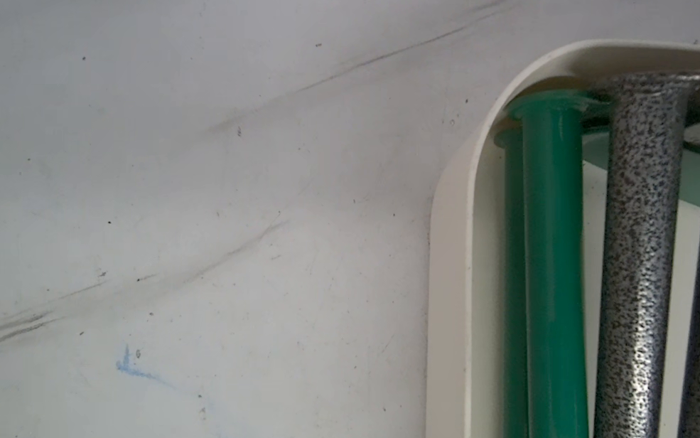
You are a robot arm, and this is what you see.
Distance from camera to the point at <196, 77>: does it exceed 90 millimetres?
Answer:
yes
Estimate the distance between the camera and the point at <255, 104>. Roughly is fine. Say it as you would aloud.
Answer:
two hundred twenty millimetres
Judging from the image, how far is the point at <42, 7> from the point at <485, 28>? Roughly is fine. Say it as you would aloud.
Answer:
one hundred ninety-five millimetres
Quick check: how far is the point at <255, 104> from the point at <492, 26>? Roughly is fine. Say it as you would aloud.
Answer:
one hundred nineteen millimetres
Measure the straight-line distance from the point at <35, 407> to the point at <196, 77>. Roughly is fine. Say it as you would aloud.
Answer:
one hundred forty-five millimetres
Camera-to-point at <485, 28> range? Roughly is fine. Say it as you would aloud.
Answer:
two hundred thirty-three millimetres
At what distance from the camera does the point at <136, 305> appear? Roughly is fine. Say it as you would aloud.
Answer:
two hundred ten millimetres
